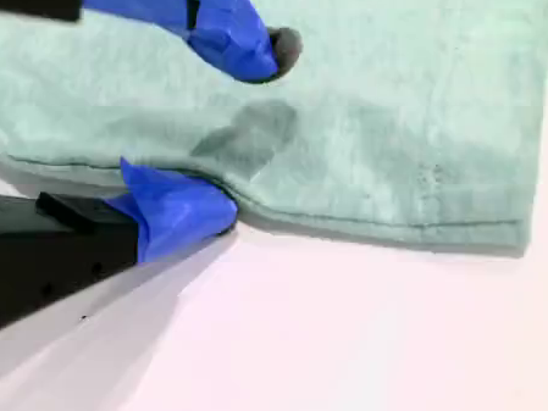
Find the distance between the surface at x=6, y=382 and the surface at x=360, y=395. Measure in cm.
That's roughly 8.8 centimetres.
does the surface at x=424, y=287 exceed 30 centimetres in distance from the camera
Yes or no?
No
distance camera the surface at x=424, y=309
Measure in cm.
The camera is 14.0 centimetres from the surface at x=424, y=309.
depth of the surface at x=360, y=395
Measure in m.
That's 0.127 metres.
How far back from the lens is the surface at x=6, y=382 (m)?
Its depth is about 0.134 metres.
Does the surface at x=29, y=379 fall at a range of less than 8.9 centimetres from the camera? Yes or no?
No
